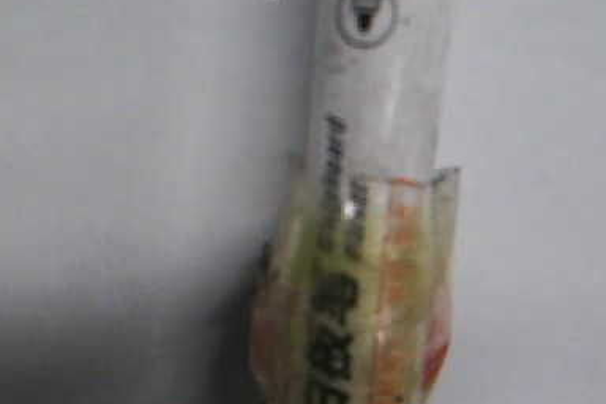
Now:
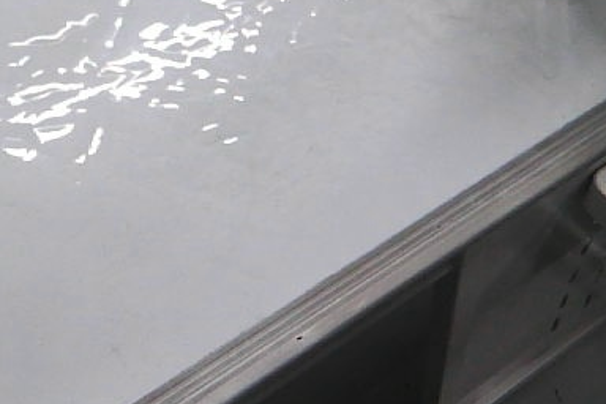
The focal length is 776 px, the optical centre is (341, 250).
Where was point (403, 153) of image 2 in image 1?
out of view
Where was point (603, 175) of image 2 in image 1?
out of view
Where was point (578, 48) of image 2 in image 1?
out of view
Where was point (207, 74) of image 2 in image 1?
out of view
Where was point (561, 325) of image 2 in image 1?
out of view
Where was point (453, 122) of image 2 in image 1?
out of view
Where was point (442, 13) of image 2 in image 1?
out of view
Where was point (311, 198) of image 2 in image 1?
out of view
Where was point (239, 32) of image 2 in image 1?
out of view
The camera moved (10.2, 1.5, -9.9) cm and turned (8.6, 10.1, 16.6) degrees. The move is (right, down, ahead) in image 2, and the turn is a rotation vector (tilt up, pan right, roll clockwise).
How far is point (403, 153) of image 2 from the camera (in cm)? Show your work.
Match in image 1: out of view, so can't triangulate
Depth ~ 28.5 cm
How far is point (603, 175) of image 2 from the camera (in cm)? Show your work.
Match in image 1: out of view, so can't triangulate
Depth ~ 47.4 cm
